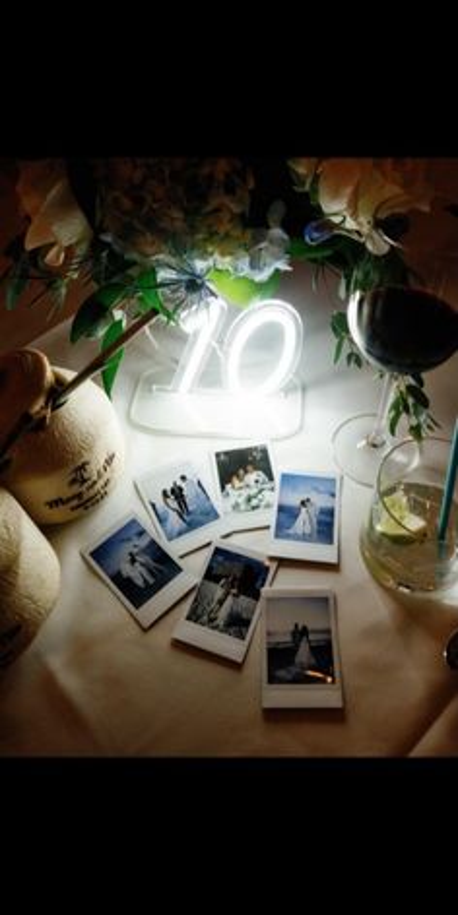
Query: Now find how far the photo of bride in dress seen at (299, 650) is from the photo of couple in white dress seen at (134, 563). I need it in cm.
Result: about 13.8 centimetres
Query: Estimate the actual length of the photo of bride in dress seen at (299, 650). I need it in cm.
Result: about 8.0 centimetres
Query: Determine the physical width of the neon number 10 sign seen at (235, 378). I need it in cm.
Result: about 15.9 centimetres
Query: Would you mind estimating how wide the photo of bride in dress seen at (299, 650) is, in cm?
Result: about 5.1 centimetres
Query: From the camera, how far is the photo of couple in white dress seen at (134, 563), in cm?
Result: about 63.0 centimetres
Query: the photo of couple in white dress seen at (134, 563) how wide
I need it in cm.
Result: about 5.5 centimetres
